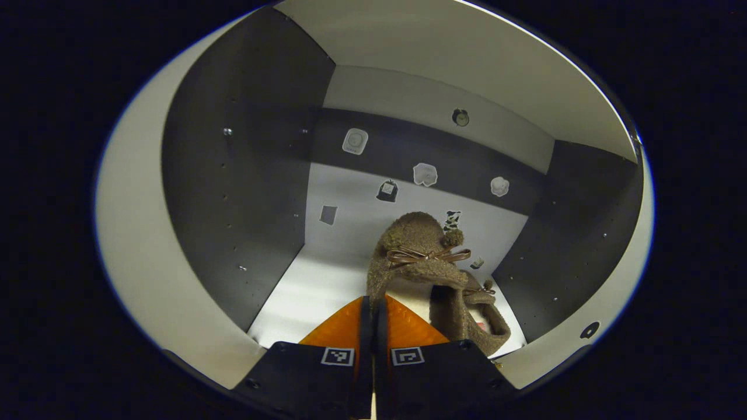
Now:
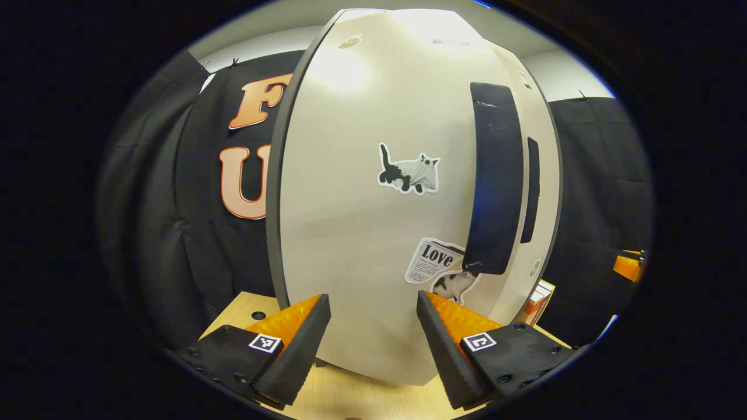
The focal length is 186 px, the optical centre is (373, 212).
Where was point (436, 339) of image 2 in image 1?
on the gripper
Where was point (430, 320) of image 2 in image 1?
on the gripper
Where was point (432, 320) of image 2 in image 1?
on the gripper
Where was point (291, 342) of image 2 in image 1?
on the gripper
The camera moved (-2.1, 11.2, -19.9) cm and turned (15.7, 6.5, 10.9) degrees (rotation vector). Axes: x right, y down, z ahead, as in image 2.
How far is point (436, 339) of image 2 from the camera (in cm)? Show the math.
In image 1: it moves with the camera, so can't triangulate
Depth ≈ 8.0 cm
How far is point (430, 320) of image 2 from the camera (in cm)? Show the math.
In image 1: it moves with the camera, so can't triangulate
Depth ≈ 10.0 cm
